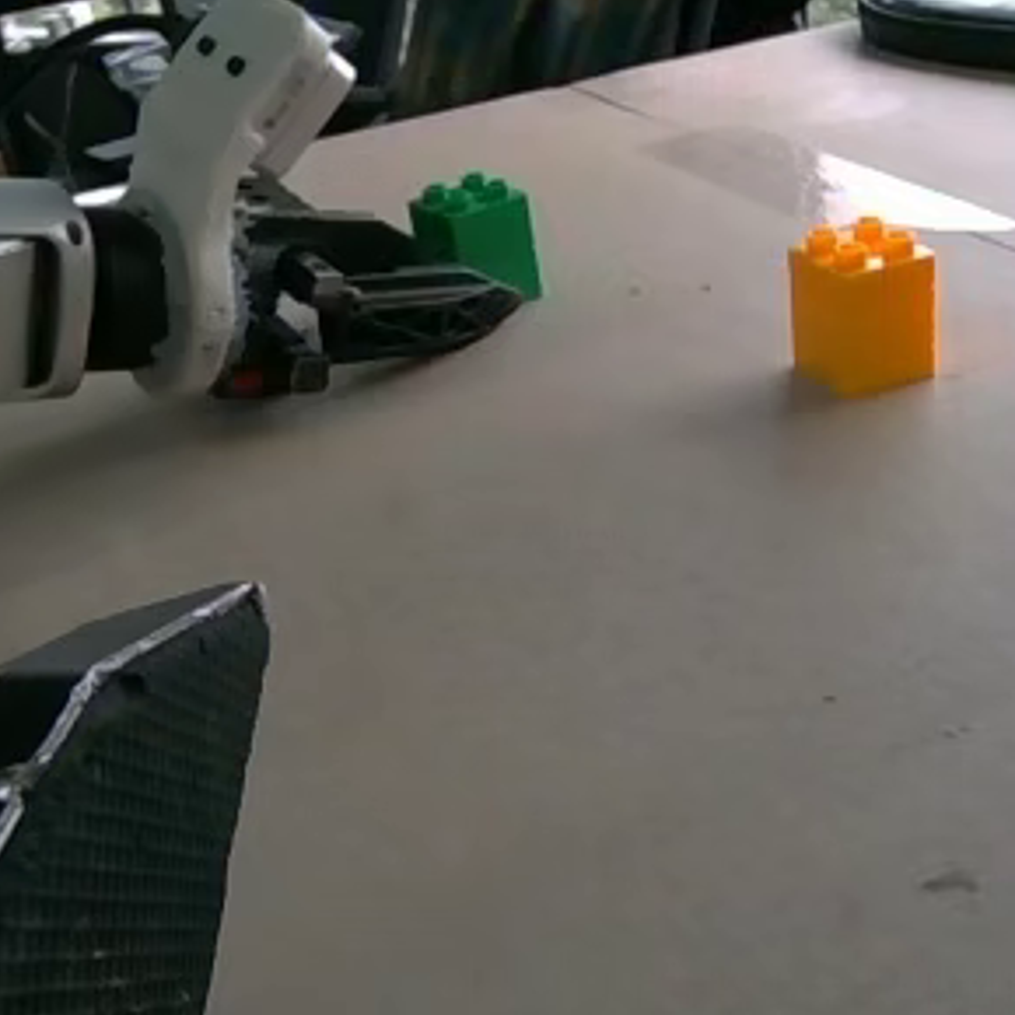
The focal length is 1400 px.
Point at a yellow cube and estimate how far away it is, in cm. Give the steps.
Position in the image: (859, 285)
Edges: (859, 218), (868, 389)
Size in pixels = √((868 − 859)² + (389 − 218)²) = 171 px
Real size ≈ 4.9 cm
Distance = focal length × real size / size in pixels = 1400 × 4.9 / 171 = 40.1 cm
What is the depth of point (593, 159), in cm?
63.1
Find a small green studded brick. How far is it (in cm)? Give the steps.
Position in the image: (470, 222)
Edges: (413, 201), (534, 247)
Size in pixels = √((534 − 413)² + (247 − 201)²) = 129 px
Real size ≈ 4.3 cm
Distance = focal length × real size / size in pixels = 1400 × 4.3 / 129 = 46.7 cm
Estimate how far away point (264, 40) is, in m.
0.39
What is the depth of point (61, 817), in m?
0.07
